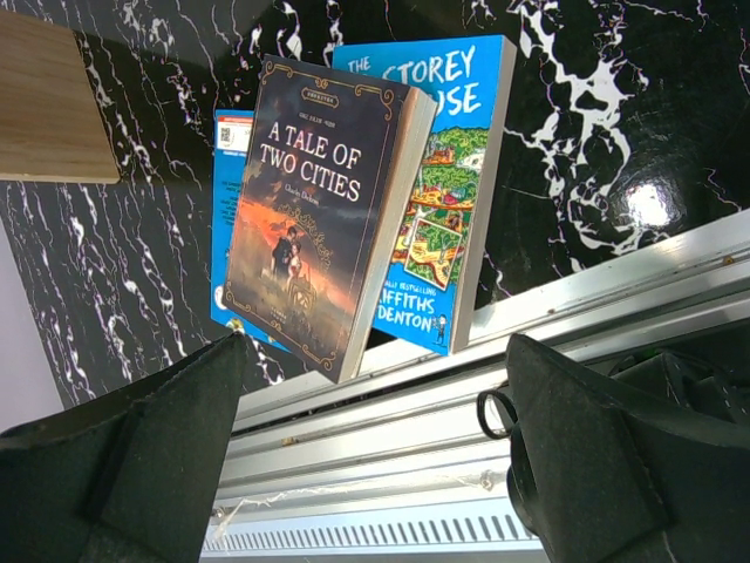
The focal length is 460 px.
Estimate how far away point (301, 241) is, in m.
0.340
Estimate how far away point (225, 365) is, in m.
0.132
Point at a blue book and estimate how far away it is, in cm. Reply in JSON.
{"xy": [425, 307], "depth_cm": 31.1}
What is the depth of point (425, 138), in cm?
29.7
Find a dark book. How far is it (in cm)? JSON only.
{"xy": [340, 137], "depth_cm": 30.3}
